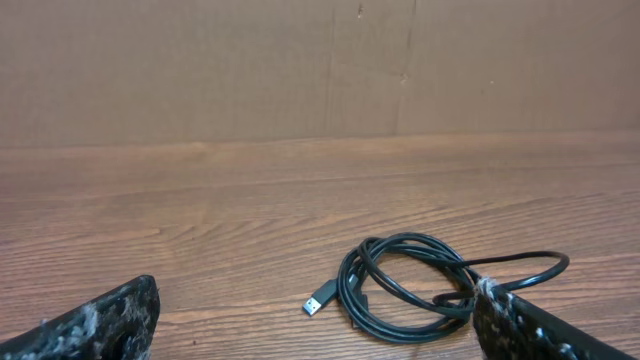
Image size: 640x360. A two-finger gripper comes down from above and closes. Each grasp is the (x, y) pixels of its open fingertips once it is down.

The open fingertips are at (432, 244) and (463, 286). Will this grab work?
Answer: No

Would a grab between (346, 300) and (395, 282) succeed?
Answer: Yes

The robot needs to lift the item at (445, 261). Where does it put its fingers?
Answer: [[434, 279], [457, 249]]

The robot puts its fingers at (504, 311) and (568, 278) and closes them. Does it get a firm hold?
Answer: Yes

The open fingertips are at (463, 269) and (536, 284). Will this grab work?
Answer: No

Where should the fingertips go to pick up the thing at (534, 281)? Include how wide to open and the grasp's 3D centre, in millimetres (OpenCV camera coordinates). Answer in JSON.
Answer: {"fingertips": [[492, 297], [581, 292]], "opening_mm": 75, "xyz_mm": [167, 87, 247]}

